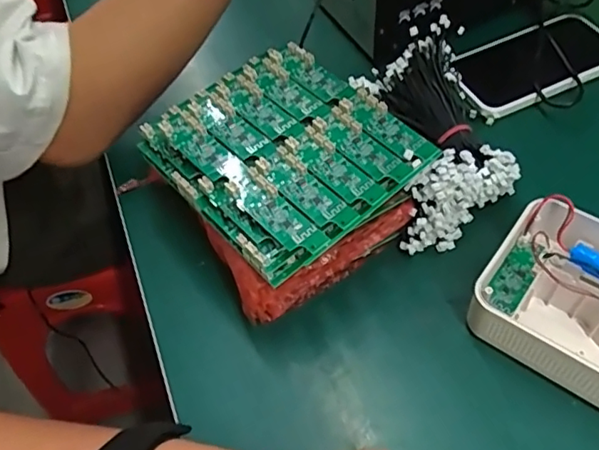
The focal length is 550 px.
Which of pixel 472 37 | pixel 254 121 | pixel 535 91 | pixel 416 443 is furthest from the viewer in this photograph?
pixel 472 37

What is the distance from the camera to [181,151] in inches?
14.04

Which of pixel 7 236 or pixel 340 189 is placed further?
pixel 7 236

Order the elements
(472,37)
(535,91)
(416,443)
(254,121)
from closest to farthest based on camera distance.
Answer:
(416,443) → (254,121) → (535,91) → (472,37)

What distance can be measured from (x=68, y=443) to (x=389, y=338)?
0.196 metres

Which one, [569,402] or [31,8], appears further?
[31,8]

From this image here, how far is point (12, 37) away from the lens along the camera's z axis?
0.373 metres

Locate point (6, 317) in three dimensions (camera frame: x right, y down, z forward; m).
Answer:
(-0.385, 0.121, 0.726)

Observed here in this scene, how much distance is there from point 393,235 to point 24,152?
27.5 centimetres

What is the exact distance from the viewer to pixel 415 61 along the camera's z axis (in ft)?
1.441

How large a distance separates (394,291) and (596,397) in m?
0.132

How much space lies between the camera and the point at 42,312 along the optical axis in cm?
74.3

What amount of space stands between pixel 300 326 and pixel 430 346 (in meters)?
0.085

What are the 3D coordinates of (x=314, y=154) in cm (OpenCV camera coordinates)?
(0.9, -4.4, 34.8)

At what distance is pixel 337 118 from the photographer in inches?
14.20

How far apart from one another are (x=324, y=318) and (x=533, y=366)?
13.1cm

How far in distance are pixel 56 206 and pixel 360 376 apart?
1.195 ft

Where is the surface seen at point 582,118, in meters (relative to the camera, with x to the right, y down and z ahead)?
(0.236, -0.089, 0.462)

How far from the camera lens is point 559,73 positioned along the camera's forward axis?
18.57 inches

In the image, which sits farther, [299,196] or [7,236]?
[7,236]

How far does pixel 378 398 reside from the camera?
1.106 ft

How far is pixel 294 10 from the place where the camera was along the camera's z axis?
575 millimetres

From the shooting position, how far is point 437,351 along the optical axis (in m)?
0.353
